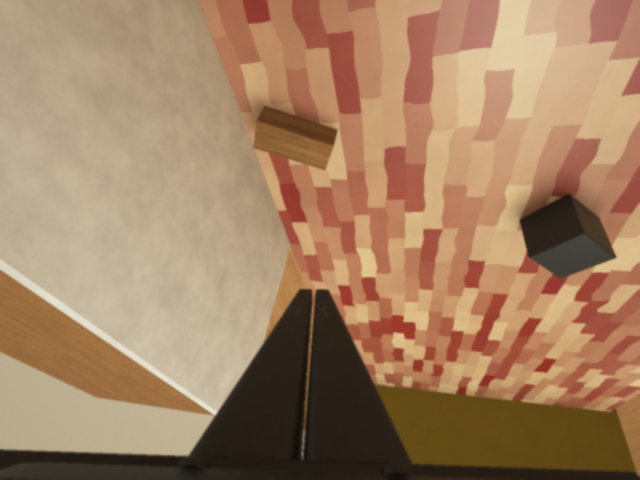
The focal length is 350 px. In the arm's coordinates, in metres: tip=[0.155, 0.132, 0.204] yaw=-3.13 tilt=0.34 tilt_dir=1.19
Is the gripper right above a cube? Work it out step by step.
Cube: pixel (566, 237)
Spot straight below the gripper: (366, 41)
Gap right in the picture: about 0.186 m
Gap up in the picture: about -0.128 m
Picture right, in the arm's axes = (cos(yaw), sin(yaw)) = (cos(-3.13), sin(-3.13)) = (-1.000, -0.012)
Picture up, in the arm's axes = (-sin(yaw), cos(yaw)) = (0.012, -1.000)
Move = gap right * picture right + gap up * picture up = 0.186 * (-1.000, -0.012) + (-0.128) * (0.012, -1.000) = (-0.188, 0.126) m
Target = tip + move = (0.155, 0.132) + (-0.188, 0.126) = (-0.033, 0.258) m
Distance to move = sqrt((-0.188)^2 + 0.126^2) = 0.226 m
Lined up (within 0.02 m)? 0.226 >= 0.02, so no
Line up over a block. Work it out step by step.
Block: pixel (294, 138)
Spot straight below the gripper: (366, 41)
Gap right in the picture: about -0.051 m
Gap up in the picture: about -0.068 m
Picture right, in the arm's axes = (cos(yaw), sin(yaw)) = (cos(-3.13), sin(-3.13)) = (-1.000, -0.012)
Picture up, in the arm's axes = (-sin(yaw), cos(yaw)) = (0.012, -1.000)
Move = gap right * picture right + gap up * picture up = -0.051 * (-1.000, -0.012) + (-0.068) * (0.012, -1.000) = (0.050, 0.069) m
Target = tip + move = (0.155, 0.132) + (0.050, 0.069) = (0.205, 0.201) m
Distance to move = sqrt(0.050^2 + 0.069^2) = 0.085 m
Already lined up (within 0.02 m)? 0.085 >= 0.02, so no
